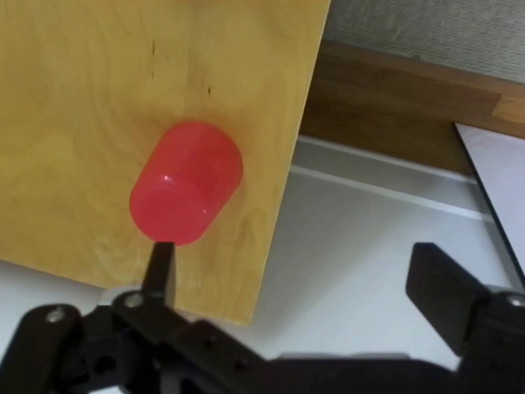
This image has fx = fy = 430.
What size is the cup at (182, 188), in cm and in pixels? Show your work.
Real span ~ 10.1 cm
Edges: (150, 239), (220, 129)
Apparent span = sqrt((220 - 150)**2 + (239 - 129)**2) = 130 px
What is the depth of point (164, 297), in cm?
12.7
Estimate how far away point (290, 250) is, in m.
0.737
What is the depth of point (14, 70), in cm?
36.6
